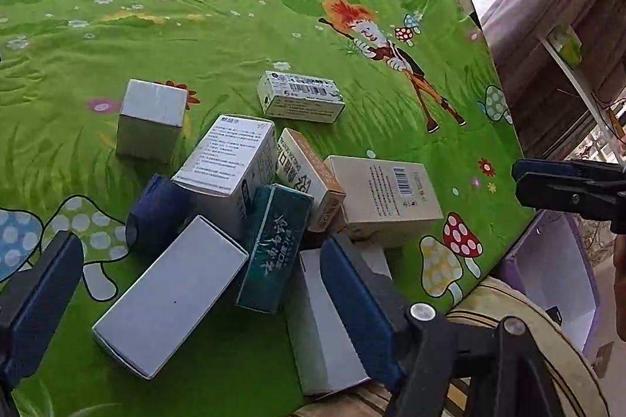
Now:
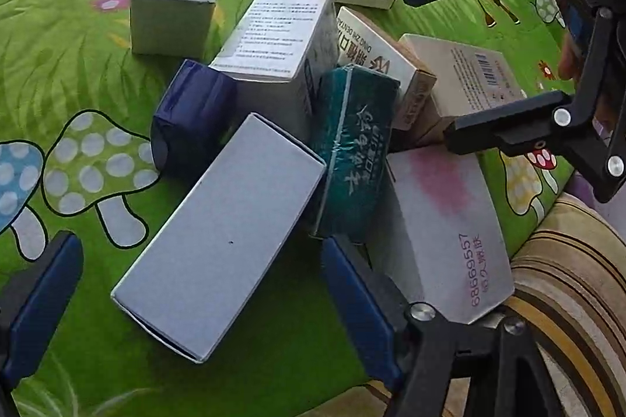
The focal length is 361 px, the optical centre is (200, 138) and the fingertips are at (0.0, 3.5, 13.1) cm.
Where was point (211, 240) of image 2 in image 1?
[161, 299]
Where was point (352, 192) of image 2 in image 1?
[266, 275]
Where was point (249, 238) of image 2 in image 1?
[188, 300]
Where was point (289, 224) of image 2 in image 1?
[218, 292]
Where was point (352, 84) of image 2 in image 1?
[273, 199]
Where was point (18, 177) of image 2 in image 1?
[21, 239]
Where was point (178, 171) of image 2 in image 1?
[143, 250]
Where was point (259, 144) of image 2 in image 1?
[202, 237]
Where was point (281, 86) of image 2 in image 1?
[222, 199]
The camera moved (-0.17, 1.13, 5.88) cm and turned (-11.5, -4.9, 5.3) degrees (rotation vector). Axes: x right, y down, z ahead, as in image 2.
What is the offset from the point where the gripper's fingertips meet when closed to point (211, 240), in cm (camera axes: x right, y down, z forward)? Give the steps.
Same point in image 1: (161, 299)
Lens distortion: too large to triangulate
Estimated depth ≈ 11.1 cm
Right of the camera = (x − centre x) × depth ÷ focal length = (211 − 200) × 11.1 ÷ 361 = 0.3 cm
Down from the camera = (y − centre y) × depth ÷ focal length = (240 − 138) × 11.1 ÷ 361 = 3.1 cm
Offset = (right, down, depth) − fingertips = (0.3, 3.1, 11.1) − (0.0, 3.5, 13.1) = (0.3, -0.4, -2.0) cm
Would the fingertips close on that exact spot? yes
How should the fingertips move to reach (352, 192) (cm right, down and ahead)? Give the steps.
Same point in image 1: (266, 275)
Lens distortion: too large to triangulate
Estimated depth ≈ 12.9 cm
Right of the camera ≈ 5.8 cm
Down from the camera ≈ 2.1 cm
Offset = (right, down, depth) − fingertips = (5.8, 2.1, 12.9) − (0.0, 3.5, 13.1) = (5.8, -1.4, -0.2) cm
Would the fingertips close on that exact spot? no
